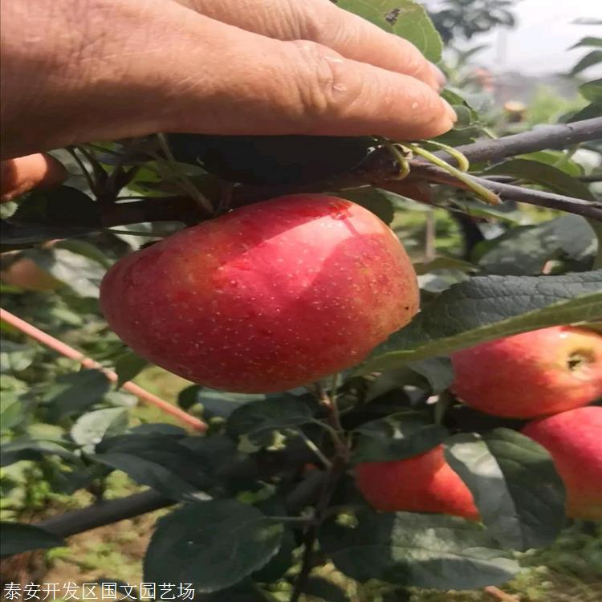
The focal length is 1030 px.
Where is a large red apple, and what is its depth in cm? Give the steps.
Pixel: (264, 293)
Edges: (107, 317), (413, 271)
Apparent span = √((413 − 107)² + (317 − 271)²) = 309 px
True span ≈ 8.5 cm
Depth = focal length × true span ÷ apparent span = 1030 × 8.5 ÷ 309 = 28.3 cm
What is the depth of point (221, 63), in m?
0.252
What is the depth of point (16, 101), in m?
0.242
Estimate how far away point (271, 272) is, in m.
0.278
